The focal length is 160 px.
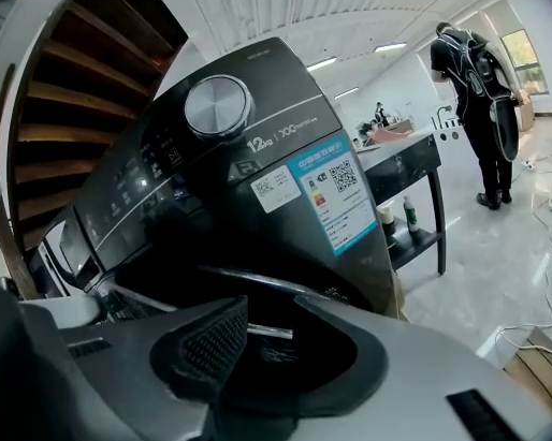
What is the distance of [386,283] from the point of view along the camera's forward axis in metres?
0.191

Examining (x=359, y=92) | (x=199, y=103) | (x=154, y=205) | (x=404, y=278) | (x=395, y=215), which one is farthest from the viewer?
(x=359, y=92)

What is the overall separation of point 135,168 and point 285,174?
163 mm

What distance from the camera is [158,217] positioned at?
150mm

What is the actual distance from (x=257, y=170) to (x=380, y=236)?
15.7 centimetres

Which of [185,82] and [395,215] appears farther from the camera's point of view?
[395,215]

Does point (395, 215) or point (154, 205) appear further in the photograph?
point (395, 215)

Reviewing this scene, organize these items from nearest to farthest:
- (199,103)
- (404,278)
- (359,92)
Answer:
1. (199,103)
2. (404,278)
3. (359,92)

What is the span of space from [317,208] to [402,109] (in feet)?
21.701

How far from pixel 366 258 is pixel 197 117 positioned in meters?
0.228

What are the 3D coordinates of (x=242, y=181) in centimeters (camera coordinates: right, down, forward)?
(-3.2, -3.6, 14.7)

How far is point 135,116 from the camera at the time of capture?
112.9cm

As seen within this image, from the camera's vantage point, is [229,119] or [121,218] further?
[121,218]

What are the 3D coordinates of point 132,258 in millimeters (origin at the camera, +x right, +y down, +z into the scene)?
(-181, 49, 160)

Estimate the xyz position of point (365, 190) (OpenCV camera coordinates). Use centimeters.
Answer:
(9.5, -3.2, 15.9)

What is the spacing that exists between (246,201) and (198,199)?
0.049m

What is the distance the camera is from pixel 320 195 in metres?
0.154

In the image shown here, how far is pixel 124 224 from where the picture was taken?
0.151m

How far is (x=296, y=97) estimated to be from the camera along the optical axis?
0.134m

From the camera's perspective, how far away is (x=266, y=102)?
133mm

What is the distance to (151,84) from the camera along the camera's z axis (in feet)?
3.620

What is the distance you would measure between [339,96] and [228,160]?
5.924m

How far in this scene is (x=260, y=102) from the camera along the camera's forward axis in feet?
0.433
